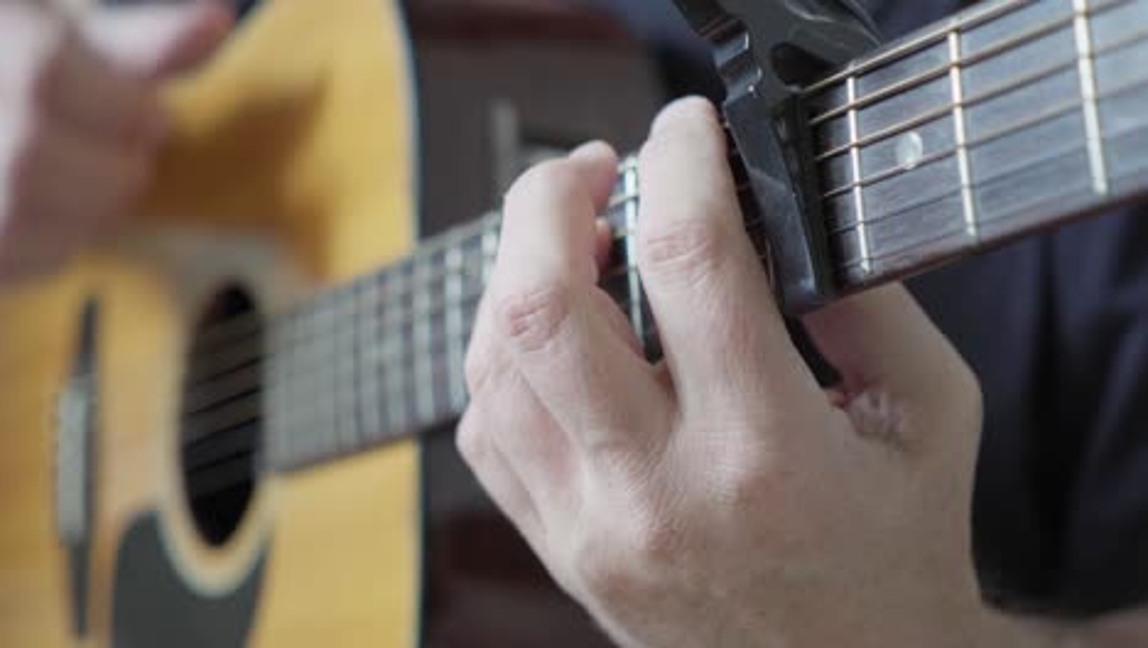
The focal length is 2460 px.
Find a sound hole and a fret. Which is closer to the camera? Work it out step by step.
Sound hole: pixel (221, 416), depth ≈ 91.9 cm
Fret: pixel (962, 138), depth ≈ 54.2 cm
Compare the depths: 54.2 < 91.9
Closer: fret
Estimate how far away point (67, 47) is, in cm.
96.9
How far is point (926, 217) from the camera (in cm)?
54.6
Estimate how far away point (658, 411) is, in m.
0.599
